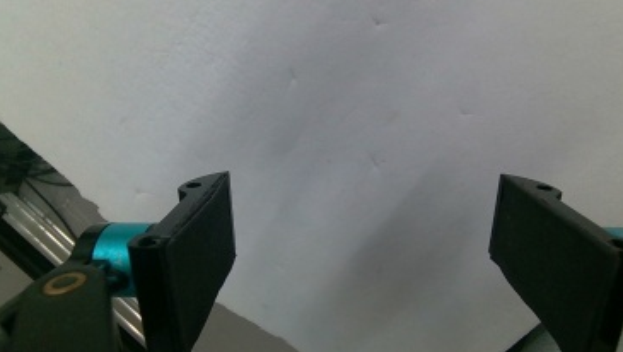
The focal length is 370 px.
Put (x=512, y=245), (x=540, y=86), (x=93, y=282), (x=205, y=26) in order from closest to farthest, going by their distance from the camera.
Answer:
(x=93, y=282)
(x=512, y=245)
(x=540, y=86)
(x=205, y=26)

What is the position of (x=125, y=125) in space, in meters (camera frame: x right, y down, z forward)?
(-0.078, -0.021, 0.159)

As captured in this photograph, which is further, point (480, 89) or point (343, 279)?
point (343, 279)

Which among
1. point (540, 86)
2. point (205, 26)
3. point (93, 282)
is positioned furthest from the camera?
point (205, 26)

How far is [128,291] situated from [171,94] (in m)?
0.095

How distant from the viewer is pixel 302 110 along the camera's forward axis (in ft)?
0.453

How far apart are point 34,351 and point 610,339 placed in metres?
0.092

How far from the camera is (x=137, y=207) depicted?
166 millimetres

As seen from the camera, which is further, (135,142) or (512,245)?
(135,142)

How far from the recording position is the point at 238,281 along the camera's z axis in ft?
0.528

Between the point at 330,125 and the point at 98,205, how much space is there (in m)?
0.114

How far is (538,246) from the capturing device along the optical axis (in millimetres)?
79

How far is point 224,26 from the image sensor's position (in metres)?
0.139

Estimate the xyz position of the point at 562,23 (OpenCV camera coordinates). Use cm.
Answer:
(7.8, -4.7, 11.1)

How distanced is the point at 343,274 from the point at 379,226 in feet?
0.083

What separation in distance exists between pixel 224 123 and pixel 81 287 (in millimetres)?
93

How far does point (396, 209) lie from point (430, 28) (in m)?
0.064

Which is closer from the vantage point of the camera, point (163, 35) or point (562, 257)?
point (562, 257)

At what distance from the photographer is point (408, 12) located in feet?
0.401

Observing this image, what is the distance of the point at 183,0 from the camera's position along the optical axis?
14.1cm

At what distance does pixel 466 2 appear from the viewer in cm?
11.7

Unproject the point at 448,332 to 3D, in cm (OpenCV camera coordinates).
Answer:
(5.4, 6.1, 14.2)

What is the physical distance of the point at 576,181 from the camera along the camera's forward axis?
0.120 metres
